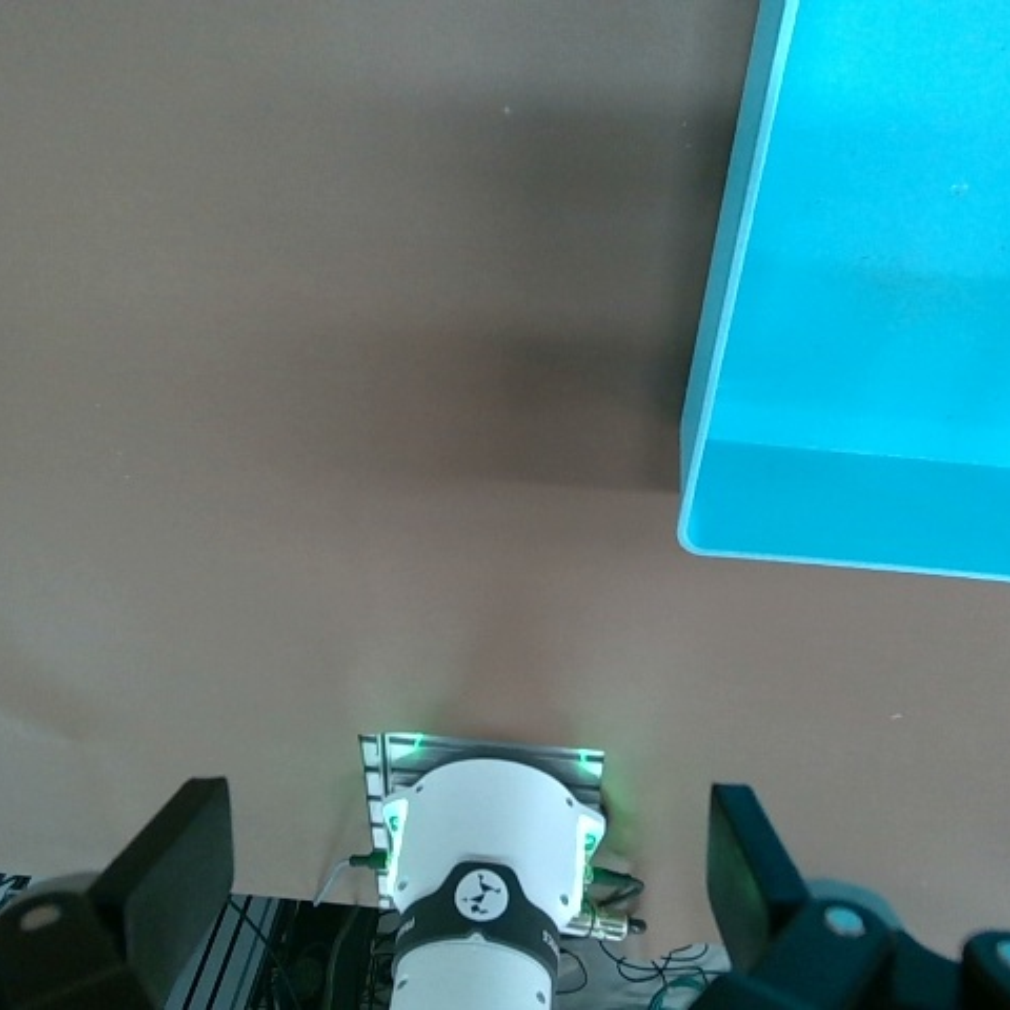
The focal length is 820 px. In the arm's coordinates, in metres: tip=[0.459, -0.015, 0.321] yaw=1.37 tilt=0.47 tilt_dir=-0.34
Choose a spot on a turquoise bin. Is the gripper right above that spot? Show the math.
Turquoise bin: pixel (943, 379)
Spot straight below the gripper: (543, 290)
Error right in the picture ≈ 0.220 m
Error up in the picture ≈ -0.046 m
Picture right, in the arm's axes = (cos(yaw), sin(yaw)) = (cos(1.37), sin(1.37)) = (0.199, 0.980)
Picture up, in the arm's axes = (-sin(yaw), cos(yaw)) = (-0.980, 0.199)
Move = error right × picture right + error up × picture up = 0.220 × (0.199, 0.980) + (-0.046) × (-0.980, 0.199) = (0.089, 0.206) m
Target = tip + move = (0.459, -0.015) + (0.089, 0.206) = (0.548, 0.191) m
Length of the move = √(0.089² + 0.206²) = 0.224 m
Lined up (within 0.02 m)? 0.224 ≥ 0.02, so no
